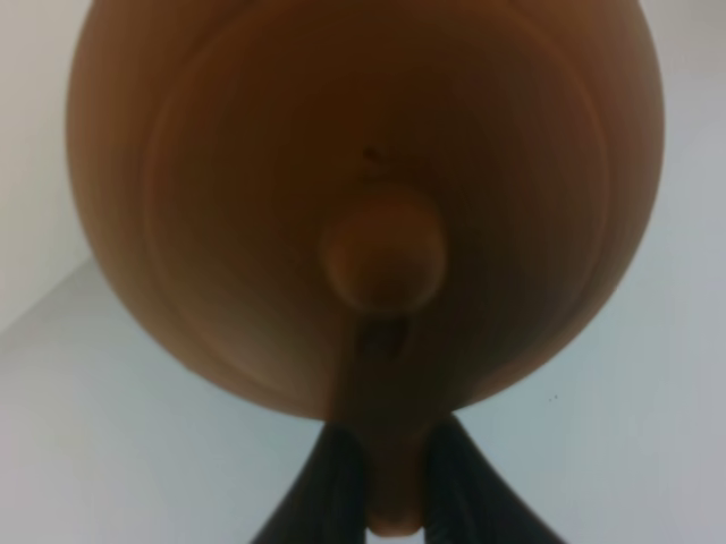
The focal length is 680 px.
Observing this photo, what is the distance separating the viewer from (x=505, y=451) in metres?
0.262

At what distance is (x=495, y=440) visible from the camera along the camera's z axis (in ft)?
0.859

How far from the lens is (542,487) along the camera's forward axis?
26.3 centimetres

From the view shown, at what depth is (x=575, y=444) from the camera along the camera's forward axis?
0.257 m

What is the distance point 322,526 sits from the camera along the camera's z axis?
83 millimetres

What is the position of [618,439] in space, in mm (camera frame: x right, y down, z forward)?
(95, 60, 252)

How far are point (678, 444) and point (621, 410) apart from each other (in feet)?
0.077

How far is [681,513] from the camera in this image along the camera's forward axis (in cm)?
25.6

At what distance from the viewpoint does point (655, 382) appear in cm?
24.2

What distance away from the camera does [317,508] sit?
88 mm

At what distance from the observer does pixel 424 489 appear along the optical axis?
0.108 meters

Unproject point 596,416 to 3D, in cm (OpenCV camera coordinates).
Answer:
(8.6, 5.1, 25.2)

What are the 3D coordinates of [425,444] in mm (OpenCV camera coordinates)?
(10, 26, 105)
